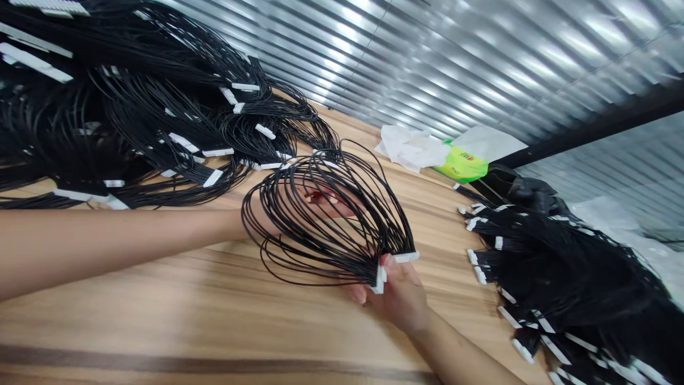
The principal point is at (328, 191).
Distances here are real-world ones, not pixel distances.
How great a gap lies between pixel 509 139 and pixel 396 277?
0.463 meters

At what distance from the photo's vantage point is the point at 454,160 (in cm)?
41.4

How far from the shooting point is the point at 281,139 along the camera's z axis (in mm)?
284

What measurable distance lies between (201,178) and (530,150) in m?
0.769

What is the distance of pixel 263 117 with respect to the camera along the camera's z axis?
24.2cm

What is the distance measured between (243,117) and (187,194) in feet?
0.484

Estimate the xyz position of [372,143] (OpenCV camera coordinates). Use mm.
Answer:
(105, -150, 398)

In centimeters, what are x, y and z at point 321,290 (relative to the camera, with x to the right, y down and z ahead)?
(-0.8, 14.6, 18.8)

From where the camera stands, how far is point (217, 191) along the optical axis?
0.685ft

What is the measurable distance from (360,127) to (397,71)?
218.0cm

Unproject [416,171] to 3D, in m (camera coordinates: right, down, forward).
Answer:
(0.203, -0.060, 0.390)

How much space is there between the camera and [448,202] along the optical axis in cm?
37.5

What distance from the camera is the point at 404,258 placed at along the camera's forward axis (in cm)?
14.2

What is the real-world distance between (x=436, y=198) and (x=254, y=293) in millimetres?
384

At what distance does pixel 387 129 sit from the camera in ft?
1.236

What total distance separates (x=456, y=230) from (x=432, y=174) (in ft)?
0.587

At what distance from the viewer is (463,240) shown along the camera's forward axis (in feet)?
1.061

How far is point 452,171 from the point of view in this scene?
40.8 cm
